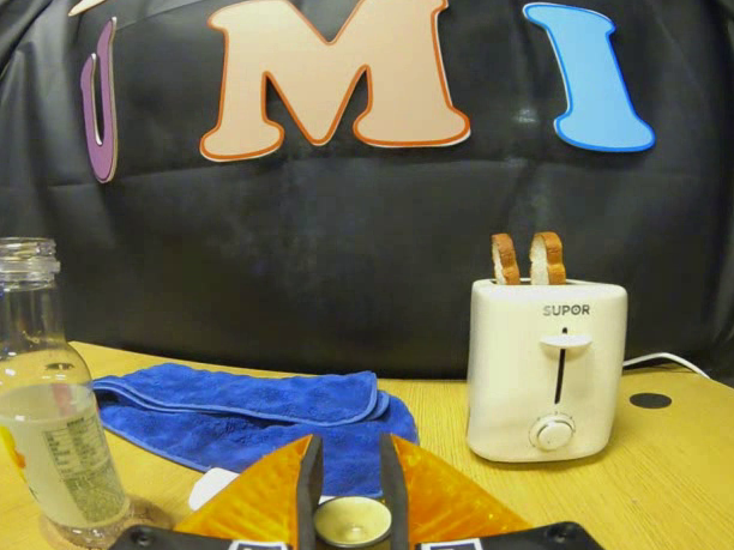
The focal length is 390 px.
**how far between the spot at pixel 615,35 and the spot at pixel 109,155
Options: 89.5 cm | 58.5 cm**
89.5 cm

**how far between the spot at pixel 287,74 and the lid located at 352,525
Options: 38.6 cm | 59.4 cm**
59.4 cm

**how far between the spot at pixel 501,31 and the spot at pixel 397,532
Options: 22.6 cm | 115.9 cm | 39.0 cm | 67.2 cm**
67.2 cm

